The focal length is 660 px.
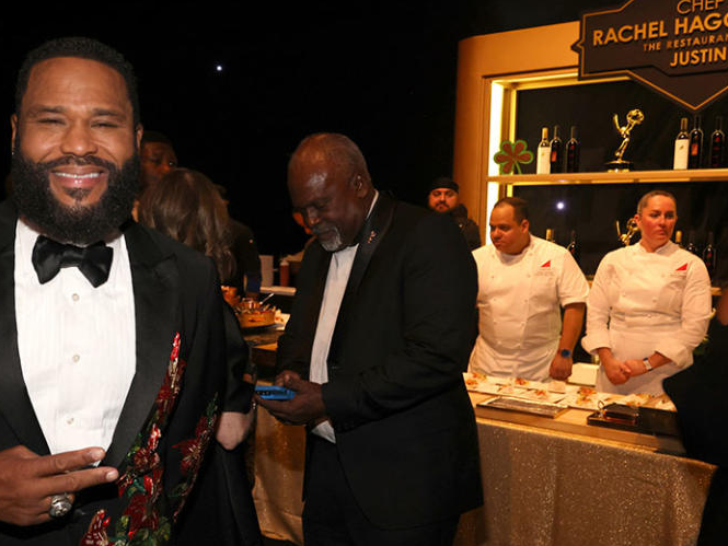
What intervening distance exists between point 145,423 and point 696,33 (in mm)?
4333

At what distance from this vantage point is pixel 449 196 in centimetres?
486

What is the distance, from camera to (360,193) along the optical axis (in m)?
1.93

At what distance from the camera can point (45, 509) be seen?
85 cm

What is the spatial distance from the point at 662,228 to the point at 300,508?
7.57 feet

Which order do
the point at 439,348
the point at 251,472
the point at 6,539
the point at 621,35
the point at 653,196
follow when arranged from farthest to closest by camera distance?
1. the point at 621,35
2. the point at 653,196
3. the point at 251,472
4. the point at 439,348
5. the point at 6,539

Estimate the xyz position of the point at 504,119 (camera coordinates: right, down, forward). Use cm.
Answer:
(113, -125, 538)

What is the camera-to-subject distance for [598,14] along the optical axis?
4.44 metres

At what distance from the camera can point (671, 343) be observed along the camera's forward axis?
339 centimetres

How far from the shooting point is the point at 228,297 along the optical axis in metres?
2.65

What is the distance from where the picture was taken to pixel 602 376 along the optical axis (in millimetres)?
3710

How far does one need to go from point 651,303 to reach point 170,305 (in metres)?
2.98

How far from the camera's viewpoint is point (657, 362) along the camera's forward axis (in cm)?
325

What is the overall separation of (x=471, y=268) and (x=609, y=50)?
3272 millimetres

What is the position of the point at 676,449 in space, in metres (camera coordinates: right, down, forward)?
(1.00, 0.57, 2.16)

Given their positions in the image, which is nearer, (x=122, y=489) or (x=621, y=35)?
(x=122, y=489)

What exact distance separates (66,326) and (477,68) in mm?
4616

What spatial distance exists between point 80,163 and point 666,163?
4675 millimetres

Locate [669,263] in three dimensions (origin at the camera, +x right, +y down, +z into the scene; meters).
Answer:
(1.58, -0.05, 3.48)

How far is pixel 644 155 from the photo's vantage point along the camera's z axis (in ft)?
16.1

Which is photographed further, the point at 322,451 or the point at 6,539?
the point at 322,451

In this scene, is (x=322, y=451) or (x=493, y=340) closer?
(x=322, y=451)

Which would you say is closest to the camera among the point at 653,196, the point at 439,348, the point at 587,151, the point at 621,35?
the point at 439,348
